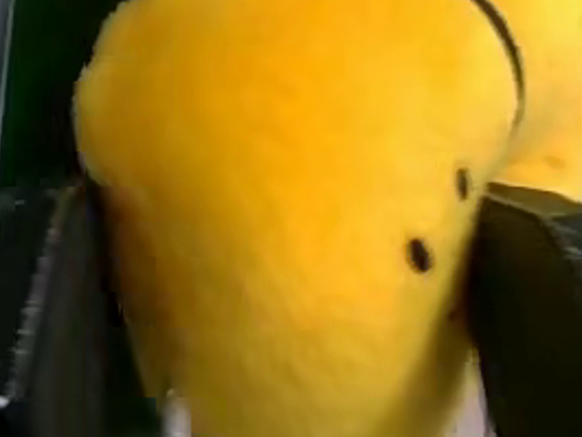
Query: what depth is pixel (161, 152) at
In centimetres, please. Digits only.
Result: 8.4
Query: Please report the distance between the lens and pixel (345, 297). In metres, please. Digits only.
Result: 0.082
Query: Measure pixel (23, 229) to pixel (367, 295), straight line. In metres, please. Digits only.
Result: 0.033
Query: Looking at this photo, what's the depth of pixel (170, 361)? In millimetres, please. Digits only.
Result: 90
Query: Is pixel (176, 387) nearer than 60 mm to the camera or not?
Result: No.
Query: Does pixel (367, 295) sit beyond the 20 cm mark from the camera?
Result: No.
